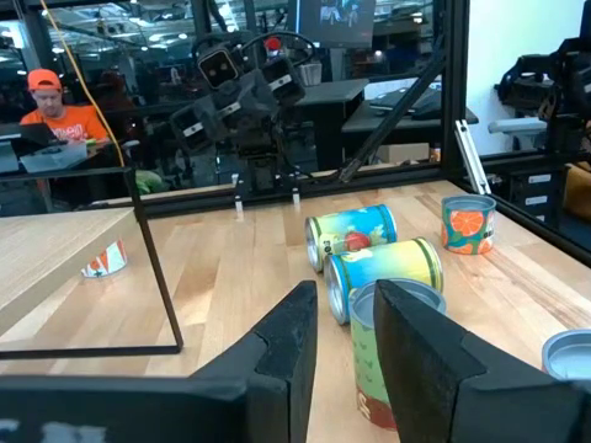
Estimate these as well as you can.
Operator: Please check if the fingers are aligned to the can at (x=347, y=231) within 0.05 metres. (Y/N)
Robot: N.
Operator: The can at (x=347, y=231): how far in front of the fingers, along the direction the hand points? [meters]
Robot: 0.34
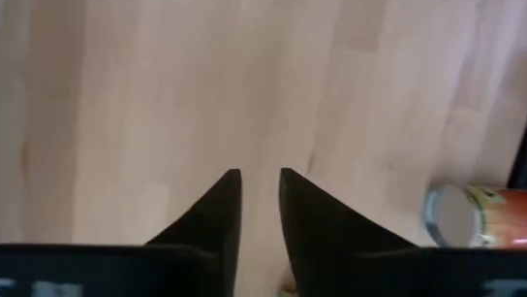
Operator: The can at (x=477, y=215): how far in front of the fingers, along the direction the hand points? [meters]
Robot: 0.15
